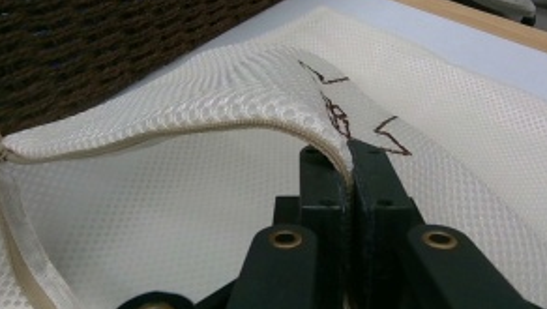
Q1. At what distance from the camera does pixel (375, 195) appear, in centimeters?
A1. 8.1 cm.

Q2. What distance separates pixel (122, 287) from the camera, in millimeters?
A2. It's roughly 191 mm from the lens.

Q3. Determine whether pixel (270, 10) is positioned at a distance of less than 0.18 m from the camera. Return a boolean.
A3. false

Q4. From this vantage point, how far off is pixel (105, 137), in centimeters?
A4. The camera is 12.0 cm from pixel (105, 137).

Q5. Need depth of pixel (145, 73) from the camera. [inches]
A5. That's 12.1 in.

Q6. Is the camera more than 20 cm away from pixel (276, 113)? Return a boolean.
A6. false

